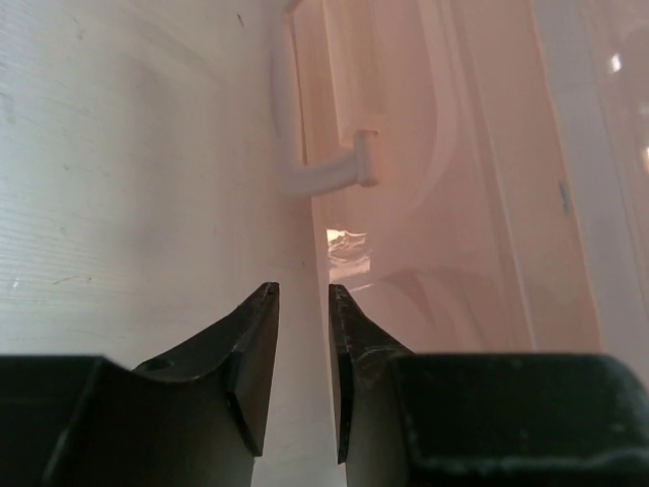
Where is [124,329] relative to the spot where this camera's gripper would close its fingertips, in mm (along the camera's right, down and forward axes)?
(-92, 24, 50)

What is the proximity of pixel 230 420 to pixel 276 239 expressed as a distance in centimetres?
23.2

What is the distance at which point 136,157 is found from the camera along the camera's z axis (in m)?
0.22

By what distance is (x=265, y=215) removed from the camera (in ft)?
0.97

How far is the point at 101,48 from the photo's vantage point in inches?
8.46

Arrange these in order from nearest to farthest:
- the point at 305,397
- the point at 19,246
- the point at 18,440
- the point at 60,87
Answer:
the point at 18,440 → the point at 19,246 → the point at 60,87 → the point at 305,397

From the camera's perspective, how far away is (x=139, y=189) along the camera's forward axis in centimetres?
21.9

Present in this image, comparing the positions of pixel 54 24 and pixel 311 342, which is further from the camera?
pixel 311 342

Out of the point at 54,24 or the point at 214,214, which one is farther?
the point at 214,214

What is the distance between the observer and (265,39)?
331 millimetres

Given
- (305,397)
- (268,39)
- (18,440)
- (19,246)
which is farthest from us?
(268,39)

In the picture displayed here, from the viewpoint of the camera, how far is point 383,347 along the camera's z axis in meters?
0.09

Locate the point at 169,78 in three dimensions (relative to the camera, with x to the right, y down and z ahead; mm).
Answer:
(-92, -105, 247)

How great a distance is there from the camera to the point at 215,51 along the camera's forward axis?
0.926ft

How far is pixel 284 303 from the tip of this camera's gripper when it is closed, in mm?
151

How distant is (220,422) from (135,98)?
21.5 cm

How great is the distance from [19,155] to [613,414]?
0.22m

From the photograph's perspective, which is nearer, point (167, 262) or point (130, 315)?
point (130, 315)

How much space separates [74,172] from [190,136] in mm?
78

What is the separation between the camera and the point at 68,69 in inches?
7.83

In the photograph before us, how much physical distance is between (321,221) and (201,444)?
0.28 m

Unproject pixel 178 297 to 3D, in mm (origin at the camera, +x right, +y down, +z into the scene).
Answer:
(-79, 29, 227)

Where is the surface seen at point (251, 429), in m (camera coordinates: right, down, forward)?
(-0.016, 0.044, 0.095)

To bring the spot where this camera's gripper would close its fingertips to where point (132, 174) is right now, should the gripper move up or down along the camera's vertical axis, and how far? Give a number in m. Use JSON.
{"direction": "up", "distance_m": 0.057}

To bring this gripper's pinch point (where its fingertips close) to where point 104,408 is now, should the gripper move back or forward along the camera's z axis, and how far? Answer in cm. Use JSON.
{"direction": "back", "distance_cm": 11.2}

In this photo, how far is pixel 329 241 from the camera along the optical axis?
32.7cm

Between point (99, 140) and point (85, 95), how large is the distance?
0.078ft
